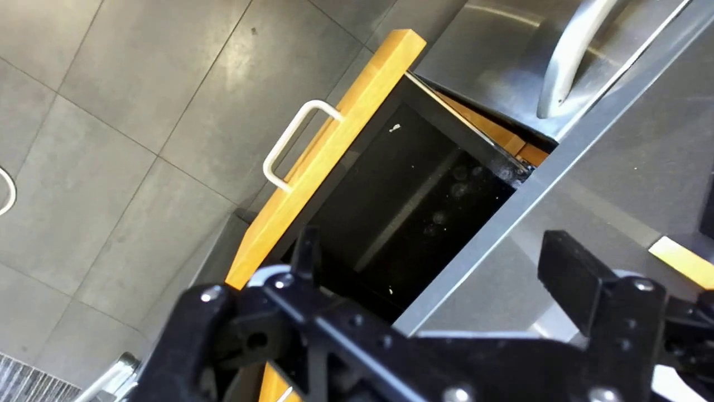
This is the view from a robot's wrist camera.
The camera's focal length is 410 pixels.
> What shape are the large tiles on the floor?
Rectangular
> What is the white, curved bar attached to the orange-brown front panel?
A handle
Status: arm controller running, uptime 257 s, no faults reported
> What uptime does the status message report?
257 s
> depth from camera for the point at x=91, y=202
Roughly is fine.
1.22m.
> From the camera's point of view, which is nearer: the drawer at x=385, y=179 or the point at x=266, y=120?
The drawer at x=385, y=179.
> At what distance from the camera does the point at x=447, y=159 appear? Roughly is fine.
0.46m.
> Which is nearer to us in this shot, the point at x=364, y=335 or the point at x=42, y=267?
The point at x=364, y=335.
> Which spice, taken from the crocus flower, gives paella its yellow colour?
Saffron
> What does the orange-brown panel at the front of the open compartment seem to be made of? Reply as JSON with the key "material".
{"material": "wood"}
